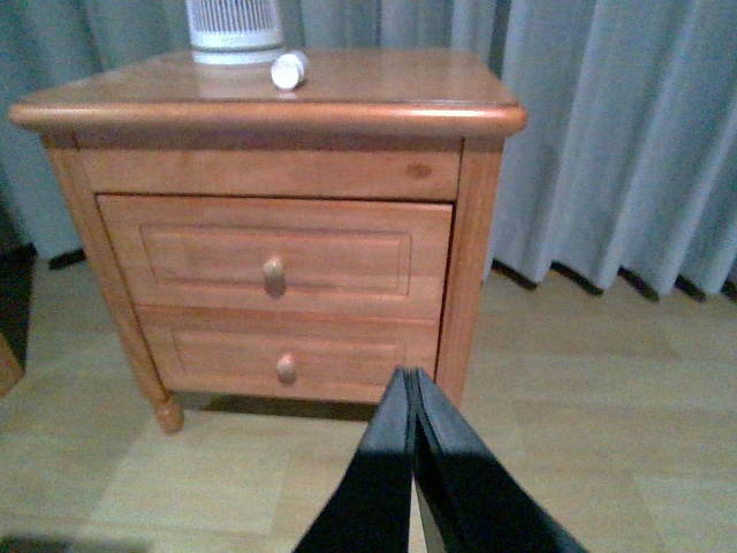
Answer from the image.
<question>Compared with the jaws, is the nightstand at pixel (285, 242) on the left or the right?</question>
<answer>left</answer>
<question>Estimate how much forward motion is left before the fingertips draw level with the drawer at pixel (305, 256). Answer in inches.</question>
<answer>15.1 inches</answer>
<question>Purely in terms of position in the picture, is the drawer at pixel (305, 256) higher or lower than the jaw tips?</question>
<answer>higher</answer>
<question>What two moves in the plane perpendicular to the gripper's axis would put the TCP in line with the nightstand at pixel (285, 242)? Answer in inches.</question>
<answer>4.0 inches to the left, 5.8 inches down</answer>
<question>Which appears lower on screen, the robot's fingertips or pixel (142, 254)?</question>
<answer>the robot's fingertips</answer>
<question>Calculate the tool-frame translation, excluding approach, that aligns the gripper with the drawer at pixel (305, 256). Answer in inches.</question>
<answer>3.1 inches to the left, 6.4 inches down</answer>
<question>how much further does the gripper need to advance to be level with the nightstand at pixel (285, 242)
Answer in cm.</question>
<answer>38.4 centimeters</answer>
